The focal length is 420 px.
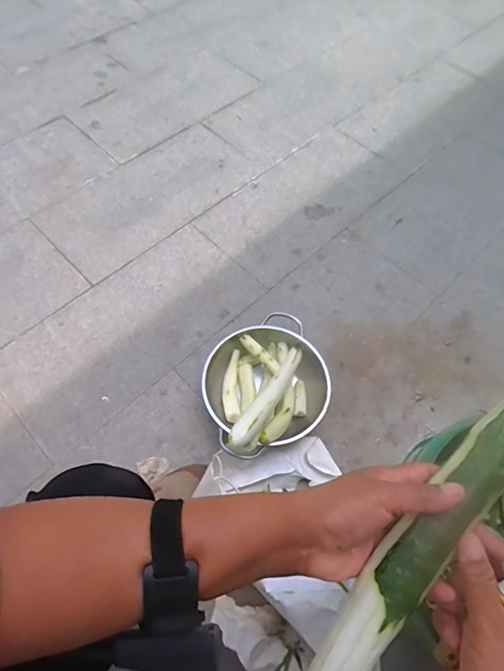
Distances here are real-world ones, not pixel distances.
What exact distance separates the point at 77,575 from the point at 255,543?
4.47 inches

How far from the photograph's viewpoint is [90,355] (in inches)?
35.51

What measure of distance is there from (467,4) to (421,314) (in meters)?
1.415

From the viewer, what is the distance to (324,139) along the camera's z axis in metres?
1.227

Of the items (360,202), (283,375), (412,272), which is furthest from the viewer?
(360,202)

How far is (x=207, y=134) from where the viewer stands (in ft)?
4.029

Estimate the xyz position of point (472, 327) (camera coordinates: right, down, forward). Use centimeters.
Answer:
(49.0, -1.7, 92.6)

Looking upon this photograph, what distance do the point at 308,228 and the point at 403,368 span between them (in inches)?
16.79

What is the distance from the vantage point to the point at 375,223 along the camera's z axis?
108.2 cm

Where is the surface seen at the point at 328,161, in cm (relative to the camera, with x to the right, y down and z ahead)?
(21.7, -49.6, 118.4)

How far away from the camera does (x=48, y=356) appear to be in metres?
0.902

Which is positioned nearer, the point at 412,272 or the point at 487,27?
the point at 412,272

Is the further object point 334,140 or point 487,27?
point 487,27

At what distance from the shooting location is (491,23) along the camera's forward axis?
4.965 feet

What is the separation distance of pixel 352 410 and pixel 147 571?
62.7 centimetres

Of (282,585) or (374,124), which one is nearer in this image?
(282,585)

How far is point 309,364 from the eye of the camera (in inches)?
35.38

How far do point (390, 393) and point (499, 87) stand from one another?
3.679 ft

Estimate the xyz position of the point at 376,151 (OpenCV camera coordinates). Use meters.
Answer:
(0.360, -0.532, 1.201)

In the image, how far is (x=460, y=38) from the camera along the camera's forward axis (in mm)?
1478

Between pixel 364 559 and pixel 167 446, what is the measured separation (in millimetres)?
555

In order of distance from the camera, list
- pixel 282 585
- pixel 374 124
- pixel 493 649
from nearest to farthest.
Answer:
pixel 493 649, pixel 282 585, pixel 374 124

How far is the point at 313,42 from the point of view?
1.429 meters
